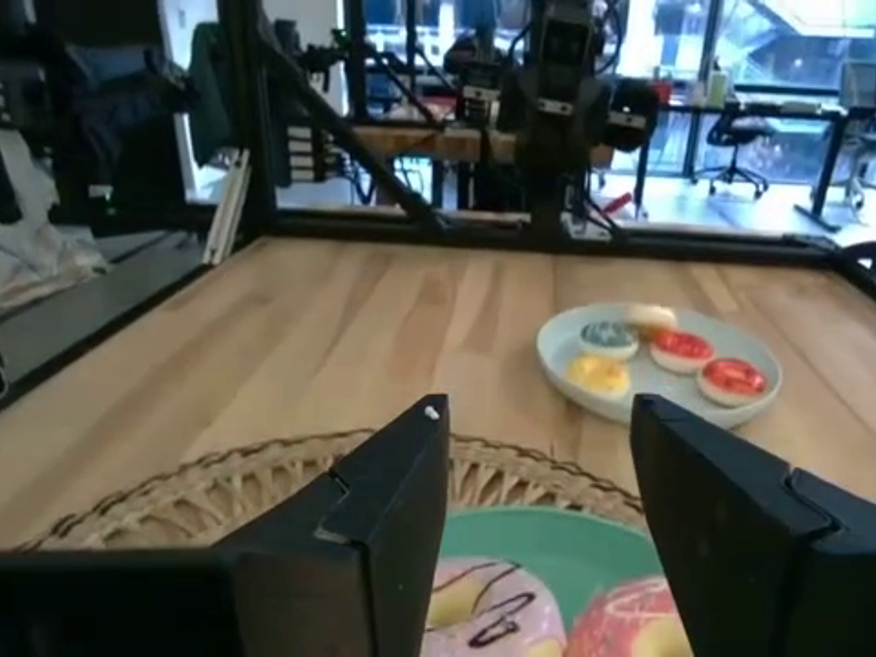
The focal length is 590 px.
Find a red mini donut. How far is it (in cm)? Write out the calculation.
Location: (732, 382)
Opposite edges: (699, 382), (767, 382)
Size in the image = 767 - 699 = 68 px
True size ≈ 4.8 cm
Depth = focal length × true size / size in the image = 590 × 4.8 / 68 = 41.6 cm
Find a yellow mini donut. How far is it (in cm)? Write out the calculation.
Location: (599, 373)
Opposite edges: (568, 367), (628, 383)
Size in the image = √((628 - 568)² + (383 - 367)²) = 62 px
True size ≈ 4.4 cm
Depth = focal length × true size / size in the image = 590 × 4.4 / 62 = 41.9 cm
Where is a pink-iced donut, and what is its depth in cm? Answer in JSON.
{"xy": [493, 614], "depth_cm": 19.1}
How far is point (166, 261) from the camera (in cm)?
63.4
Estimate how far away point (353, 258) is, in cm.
68.1
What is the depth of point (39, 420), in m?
0.38
